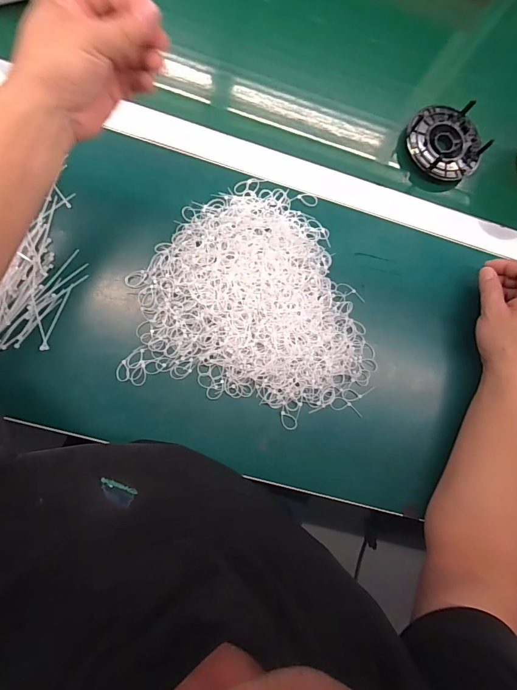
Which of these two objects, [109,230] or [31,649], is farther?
[109,230]

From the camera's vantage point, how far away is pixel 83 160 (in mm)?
428

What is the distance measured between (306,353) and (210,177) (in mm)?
240

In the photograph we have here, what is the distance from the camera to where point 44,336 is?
40.4 cm

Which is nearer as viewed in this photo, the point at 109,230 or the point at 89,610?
the point at 89,610

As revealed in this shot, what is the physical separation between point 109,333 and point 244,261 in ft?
0.561

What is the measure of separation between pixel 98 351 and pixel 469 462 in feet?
1.400

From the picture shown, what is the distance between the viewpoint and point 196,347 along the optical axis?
1.363 ft

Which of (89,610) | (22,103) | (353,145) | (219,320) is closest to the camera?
(89,610)

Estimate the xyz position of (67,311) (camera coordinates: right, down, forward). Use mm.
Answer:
(-213, -37, 414)

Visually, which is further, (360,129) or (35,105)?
(360,129)

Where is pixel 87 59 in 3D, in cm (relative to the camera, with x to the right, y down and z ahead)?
(-13.0, -21.6, 28.1)

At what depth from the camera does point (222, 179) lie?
1.471 ft

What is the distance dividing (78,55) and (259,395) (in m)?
0.338

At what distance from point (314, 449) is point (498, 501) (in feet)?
0.640

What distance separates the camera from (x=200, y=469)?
38.3 centimetres

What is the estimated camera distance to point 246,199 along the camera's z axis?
1.428 feet

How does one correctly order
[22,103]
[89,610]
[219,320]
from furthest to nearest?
[219,320] → [22,103] → [89,610]

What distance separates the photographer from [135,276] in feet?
1.393

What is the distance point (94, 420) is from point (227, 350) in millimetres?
161

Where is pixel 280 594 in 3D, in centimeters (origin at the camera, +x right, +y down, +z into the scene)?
(1.7, 19.6, 29.2)

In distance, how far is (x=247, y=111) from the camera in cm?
48.0

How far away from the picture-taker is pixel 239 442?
0.416 m
